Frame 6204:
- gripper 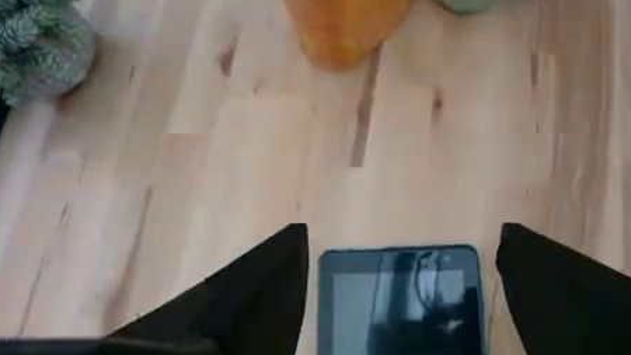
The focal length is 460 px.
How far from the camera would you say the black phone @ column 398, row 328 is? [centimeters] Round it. 32
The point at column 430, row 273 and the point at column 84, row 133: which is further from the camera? point at column 84, row 133
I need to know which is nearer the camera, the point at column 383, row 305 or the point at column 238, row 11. point at column 383, row 305
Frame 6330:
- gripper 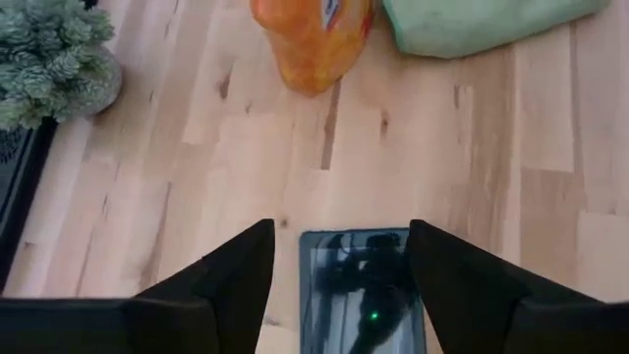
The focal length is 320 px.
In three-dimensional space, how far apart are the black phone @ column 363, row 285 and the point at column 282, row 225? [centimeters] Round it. 10
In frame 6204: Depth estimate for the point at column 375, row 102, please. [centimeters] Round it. 38
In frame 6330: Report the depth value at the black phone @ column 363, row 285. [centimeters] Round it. 31
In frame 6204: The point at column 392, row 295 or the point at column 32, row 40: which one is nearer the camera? point at column 392, row 295
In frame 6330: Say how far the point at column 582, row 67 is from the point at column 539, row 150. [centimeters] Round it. 10
